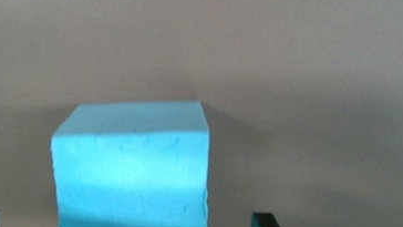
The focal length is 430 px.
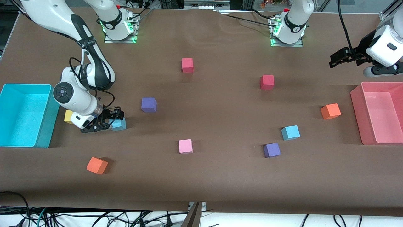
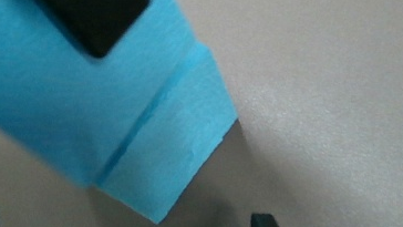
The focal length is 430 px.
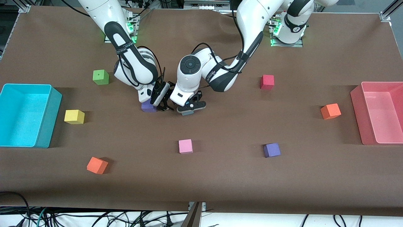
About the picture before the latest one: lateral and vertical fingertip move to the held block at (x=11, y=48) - 24mm left, 71mm up
